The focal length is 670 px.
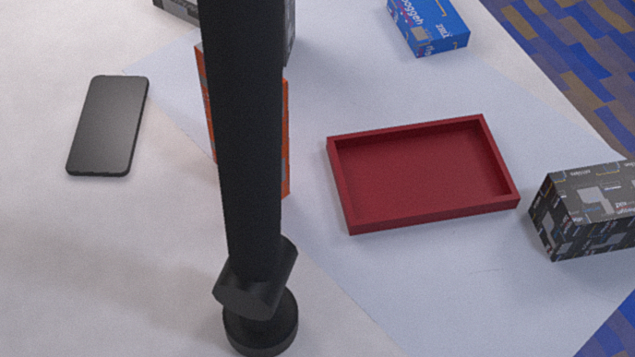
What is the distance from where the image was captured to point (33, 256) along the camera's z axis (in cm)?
69.7

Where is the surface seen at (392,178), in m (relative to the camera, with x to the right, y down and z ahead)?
(0.085, 0.000, 0.761)

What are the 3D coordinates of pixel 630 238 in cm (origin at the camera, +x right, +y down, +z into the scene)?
(32.0, 6.1, 69.9)

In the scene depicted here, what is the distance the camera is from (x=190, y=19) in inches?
35.22

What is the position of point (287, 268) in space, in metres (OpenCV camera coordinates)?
(-0.025, 0.075, 0.561)

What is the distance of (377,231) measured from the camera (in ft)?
2.373

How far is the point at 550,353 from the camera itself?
65.3cm

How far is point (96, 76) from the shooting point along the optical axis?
833mm

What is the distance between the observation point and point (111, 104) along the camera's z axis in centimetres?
80.7

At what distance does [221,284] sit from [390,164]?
0.302 meters

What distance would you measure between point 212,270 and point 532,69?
48.3 cm

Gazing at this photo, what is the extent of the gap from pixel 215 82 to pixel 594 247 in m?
0.502

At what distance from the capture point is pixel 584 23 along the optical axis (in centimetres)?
209.5

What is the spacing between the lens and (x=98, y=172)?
75.0 centimetres

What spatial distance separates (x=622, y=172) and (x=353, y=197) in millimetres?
275

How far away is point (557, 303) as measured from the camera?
2.240 feet
